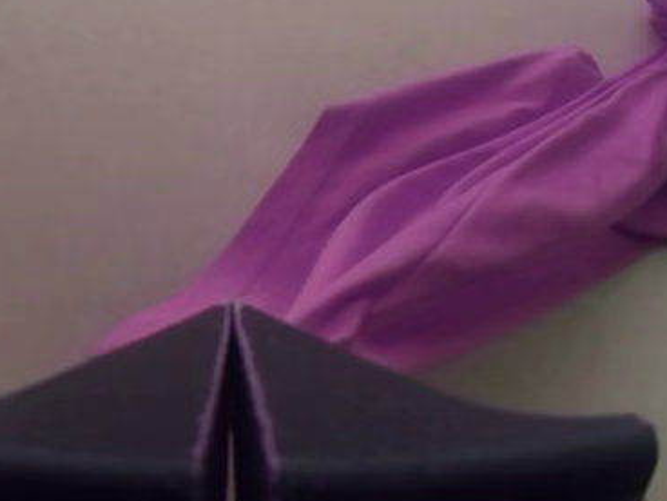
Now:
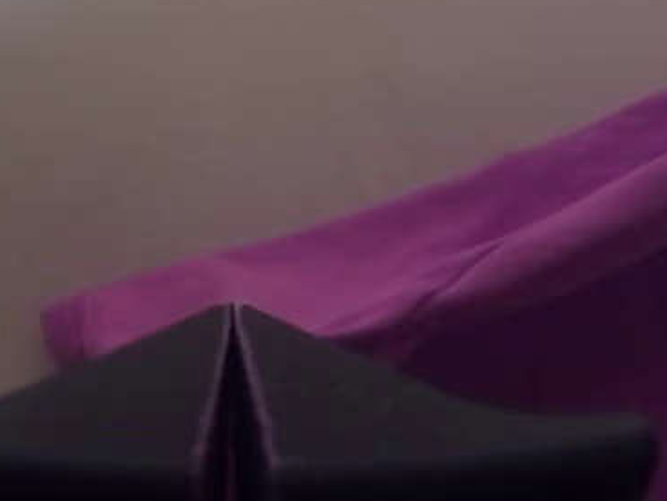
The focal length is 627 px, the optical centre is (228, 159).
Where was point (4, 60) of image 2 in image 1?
out of view
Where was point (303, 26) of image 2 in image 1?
out of view
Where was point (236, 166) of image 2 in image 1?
out of view
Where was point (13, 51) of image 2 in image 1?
out of view
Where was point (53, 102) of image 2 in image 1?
out of view
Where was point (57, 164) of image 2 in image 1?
out of view
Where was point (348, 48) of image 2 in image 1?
out of view
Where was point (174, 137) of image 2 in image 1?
out of view
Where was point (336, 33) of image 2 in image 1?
out of view
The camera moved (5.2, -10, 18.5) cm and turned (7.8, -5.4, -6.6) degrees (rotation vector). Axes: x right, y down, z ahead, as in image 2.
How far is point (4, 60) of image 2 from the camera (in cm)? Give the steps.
Match in image 1: out of view, so can't triangulate
Estimated depth ≈ 31.2 cm
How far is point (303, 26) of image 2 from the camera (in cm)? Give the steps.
Match in image 1: out of view, so can't triangulate
Estimated depth ≈ 31.0 cm
